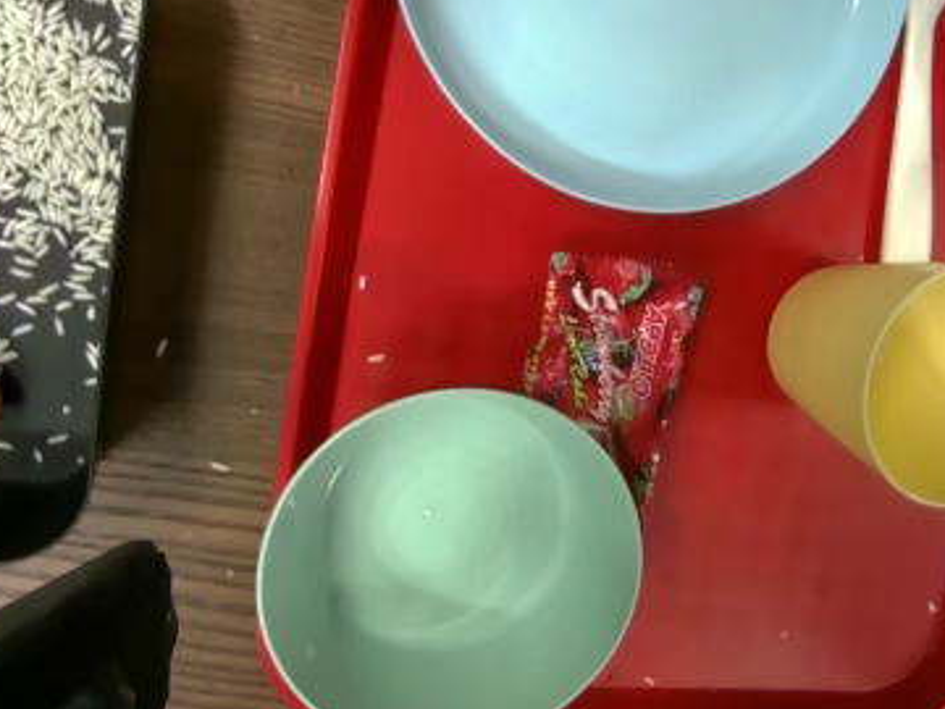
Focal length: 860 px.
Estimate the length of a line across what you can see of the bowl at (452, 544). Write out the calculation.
Physical size ≈ 11.8 cm
Edges: (258, 571), (639, 571)
Size in pixels = 639 − 258 = 381 px
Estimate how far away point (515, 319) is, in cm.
30.5
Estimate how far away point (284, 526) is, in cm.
25.6
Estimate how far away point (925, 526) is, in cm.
36.3
